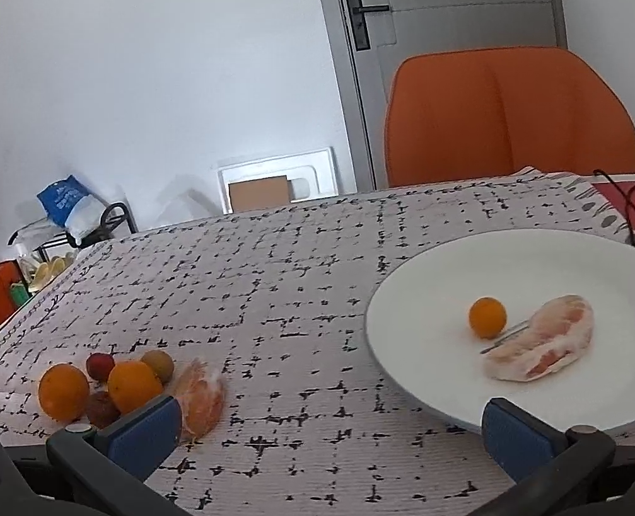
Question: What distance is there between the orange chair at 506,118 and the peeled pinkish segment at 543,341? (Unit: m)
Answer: Roughly 0.660 m.

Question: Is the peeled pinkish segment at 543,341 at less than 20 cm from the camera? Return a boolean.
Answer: False

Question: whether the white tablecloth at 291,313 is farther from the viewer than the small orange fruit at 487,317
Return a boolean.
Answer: True

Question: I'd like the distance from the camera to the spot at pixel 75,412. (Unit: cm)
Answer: Roughly 29.0 cm.

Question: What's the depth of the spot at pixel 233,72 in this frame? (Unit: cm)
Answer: Roughly 169.0 cm.

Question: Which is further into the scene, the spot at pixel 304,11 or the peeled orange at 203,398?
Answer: The spot at pixel 304,11.

